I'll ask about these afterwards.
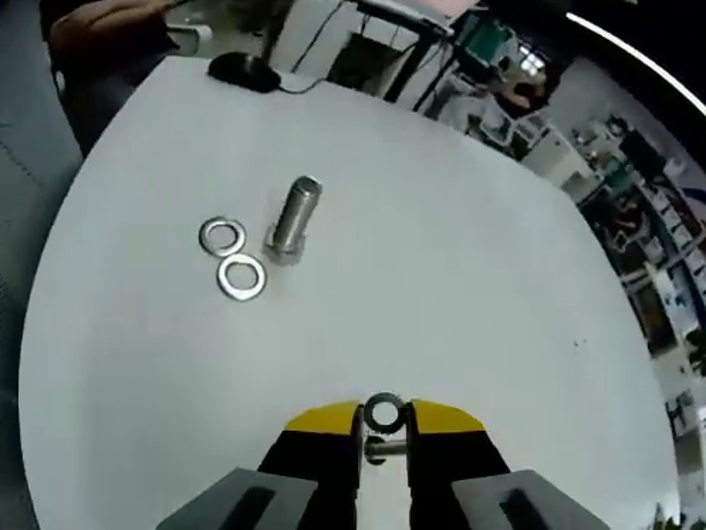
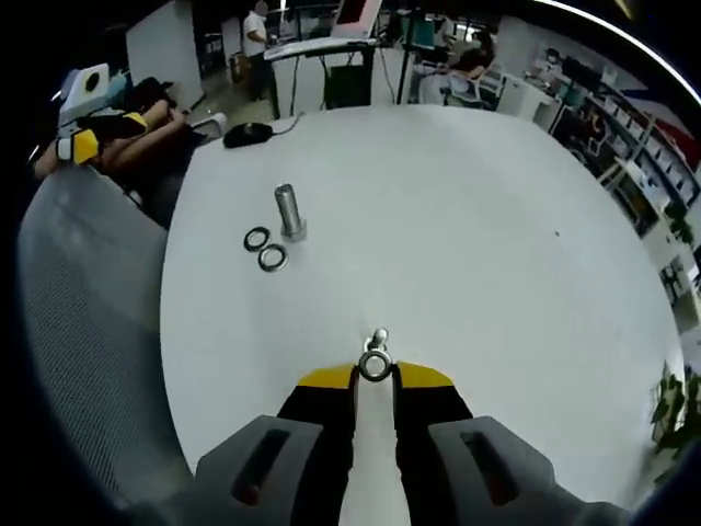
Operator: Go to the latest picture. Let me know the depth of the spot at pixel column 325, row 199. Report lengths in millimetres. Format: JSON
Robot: {"result_mm": 298}
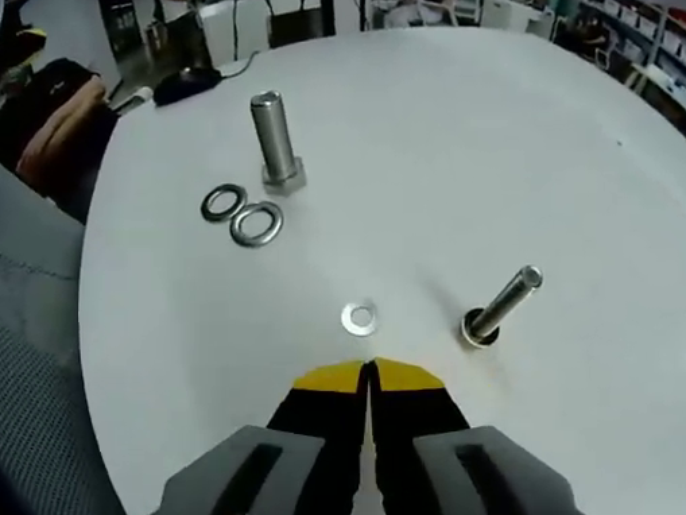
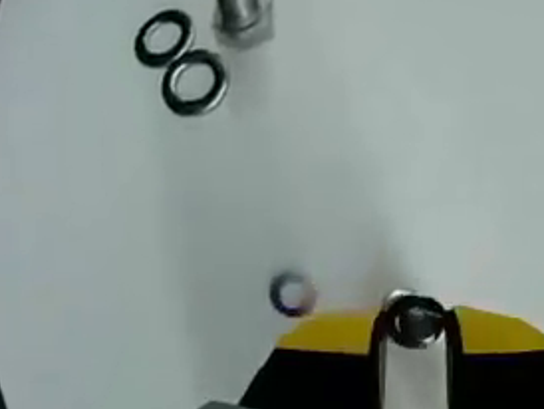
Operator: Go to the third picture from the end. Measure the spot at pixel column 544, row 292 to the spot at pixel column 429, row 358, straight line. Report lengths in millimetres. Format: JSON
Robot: {"result_mm": 191}
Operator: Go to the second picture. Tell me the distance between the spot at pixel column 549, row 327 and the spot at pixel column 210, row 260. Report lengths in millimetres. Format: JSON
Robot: {"result_mm": 427}
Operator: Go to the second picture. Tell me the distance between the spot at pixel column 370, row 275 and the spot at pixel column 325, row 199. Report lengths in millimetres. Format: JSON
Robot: {"result_mm": 126}
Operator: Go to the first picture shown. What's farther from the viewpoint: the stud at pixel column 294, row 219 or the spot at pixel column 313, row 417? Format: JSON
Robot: {"result": "stud at pixel column 294, row 219"}
